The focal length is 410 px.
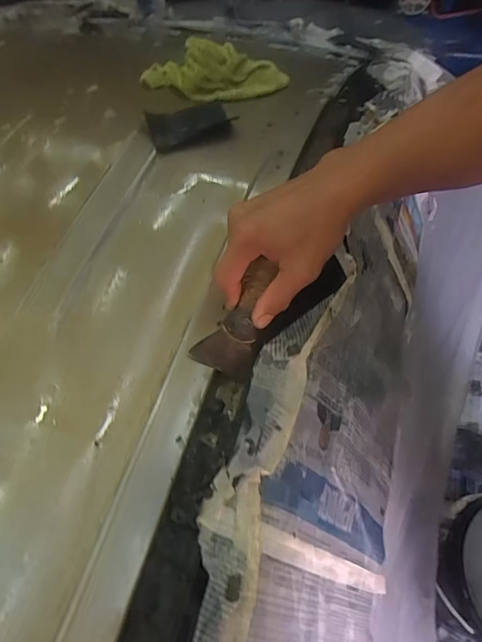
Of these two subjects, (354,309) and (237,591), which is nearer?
(237,591)

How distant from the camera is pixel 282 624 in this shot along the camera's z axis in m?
0.291

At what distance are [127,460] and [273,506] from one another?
0.119 m

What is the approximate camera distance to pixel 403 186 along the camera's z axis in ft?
1.097

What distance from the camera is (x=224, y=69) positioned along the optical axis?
58.9 centimetres

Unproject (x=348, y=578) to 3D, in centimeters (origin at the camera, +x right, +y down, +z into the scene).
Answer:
(9.9, 23.6, 37.9)

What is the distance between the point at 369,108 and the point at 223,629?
62.7cm

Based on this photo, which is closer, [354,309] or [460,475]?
[354,309]

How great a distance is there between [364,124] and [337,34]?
514 millimetres

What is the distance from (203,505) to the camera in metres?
0.307

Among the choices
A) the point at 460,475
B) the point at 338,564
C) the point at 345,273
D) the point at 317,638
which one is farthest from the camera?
the point at 460,475

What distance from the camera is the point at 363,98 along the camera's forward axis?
64.2 centimetres

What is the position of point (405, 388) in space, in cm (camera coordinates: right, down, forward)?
(21.5, 8.8, 54.3)

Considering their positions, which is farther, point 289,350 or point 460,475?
point 460,475

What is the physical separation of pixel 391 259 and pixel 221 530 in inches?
16.01

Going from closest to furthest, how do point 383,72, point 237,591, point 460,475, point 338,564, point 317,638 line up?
point 237,591
point 317,638
point 338,564
point 383,72
point 460,475

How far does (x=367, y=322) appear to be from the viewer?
453 millimetres

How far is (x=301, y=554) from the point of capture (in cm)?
31.4

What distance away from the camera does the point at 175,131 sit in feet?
1.733

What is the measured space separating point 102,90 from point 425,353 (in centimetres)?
71.4

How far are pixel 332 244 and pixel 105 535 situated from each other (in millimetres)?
277

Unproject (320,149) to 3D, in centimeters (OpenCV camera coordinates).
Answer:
(10.6, -22.8, 54.9)

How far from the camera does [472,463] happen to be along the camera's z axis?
109.9cm
